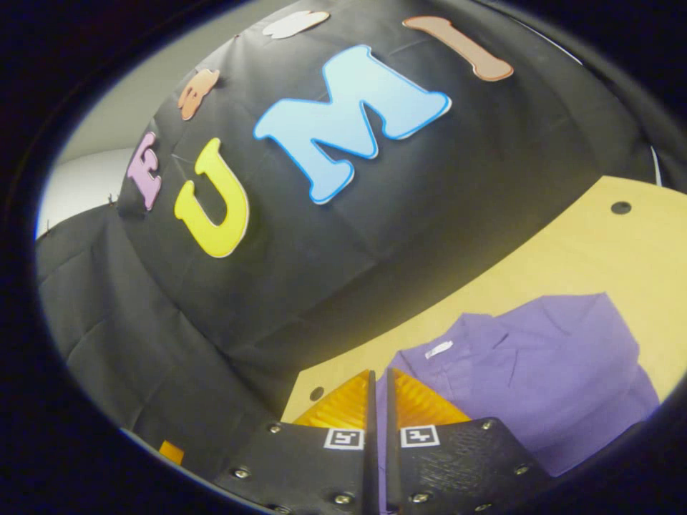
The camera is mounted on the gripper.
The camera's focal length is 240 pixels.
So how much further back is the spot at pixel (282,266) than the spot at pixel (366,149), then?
13.6 centimeters.

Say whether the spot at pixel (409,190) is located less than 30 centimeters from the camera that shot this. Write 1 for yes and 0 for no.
0

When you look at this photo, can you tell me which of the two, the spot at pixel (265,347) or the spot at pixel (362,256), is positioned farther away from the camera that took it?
The spot at pixel (265,347).

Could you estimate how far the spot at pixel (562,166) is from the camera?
29.1 centimeters.

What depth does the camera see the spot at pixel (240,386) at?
67.2 centimeters.

